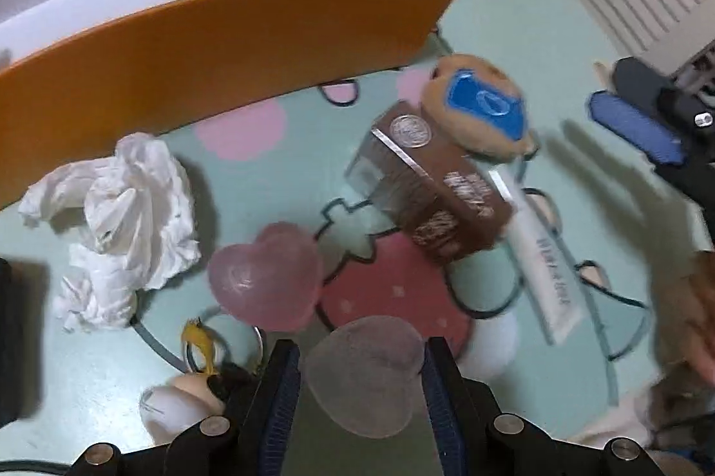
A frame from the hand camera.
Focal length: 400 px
[request] Would moving the gripper leftward in the image take it from the pink heart at (265, 282) toward the tissue at (133, 195)?
[reply] yes
[request] If each object's y is its pixel distance from the top edge of the image, which is farther from zero, the tissue at (133, 195) or the pink heart at (265, 282)?
[reply] the pink heart
[request] Suppose an object were set at the exact midpoint of the pink heart at (265, 282) and the tissue at (133, 195). Would it show up left of the pink heart at (265, 282) in the image?
[reply] yes
